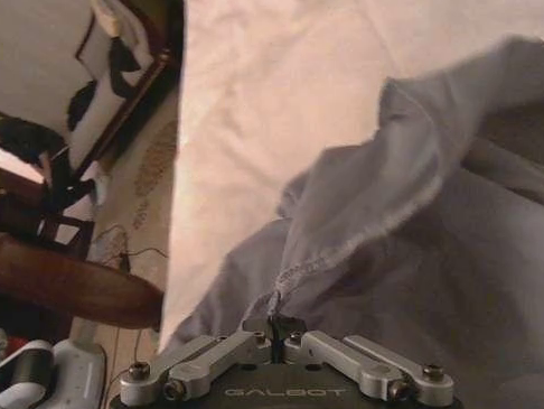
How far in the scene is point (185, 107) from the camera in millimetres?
821

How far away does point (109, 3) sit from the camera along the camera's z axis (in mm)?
2639

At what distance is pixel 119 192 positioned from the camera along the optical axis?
334.5 cm

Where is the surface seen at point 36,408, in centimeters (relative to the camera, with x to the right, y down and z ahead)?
(-112.0, 97.0, 196.7)

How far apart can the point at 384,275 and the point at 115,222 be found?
10.089 ft

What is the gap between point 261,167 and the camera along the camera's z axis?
532mm

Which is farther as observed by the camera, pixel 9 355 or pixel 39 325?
pixel 39 325

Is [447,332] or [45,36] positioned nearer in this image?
[447,332]

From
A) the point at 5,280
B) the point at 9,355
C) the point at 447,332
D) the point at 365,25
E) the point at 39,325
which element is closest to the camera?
the point at 447,332

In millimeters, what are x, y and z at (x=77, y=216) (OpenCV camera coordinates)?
(-1757, 112, 3864)

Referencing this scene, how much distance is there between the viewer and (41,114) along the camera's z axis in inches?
159.57

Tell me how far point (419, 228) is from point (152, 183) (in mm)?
2693

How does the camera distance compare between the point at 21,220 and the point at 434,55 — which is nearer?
the point at 434,55

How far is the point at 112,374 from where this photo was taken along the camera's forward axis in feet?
6.915

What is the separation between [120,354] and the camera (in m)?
2.141

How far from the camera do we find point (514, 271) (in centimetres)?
23.5

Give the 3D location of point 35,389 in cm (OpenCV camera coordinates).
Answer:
(-106.4, 83.1, 186.3)

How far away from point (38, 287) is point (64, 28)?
3.449 metres

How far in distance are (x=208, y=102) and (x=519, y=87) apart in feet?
1.726

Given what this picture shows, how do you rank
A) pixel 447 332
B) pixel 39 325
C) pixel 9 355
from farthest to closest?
pixel 39 325
pixel 9 355
pixel 447 332

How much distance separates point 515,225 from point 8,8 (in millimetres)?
4034

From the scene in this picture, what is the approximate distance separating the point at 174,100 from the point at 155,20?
0.551 meters

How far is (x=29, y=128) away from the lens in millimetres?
3369
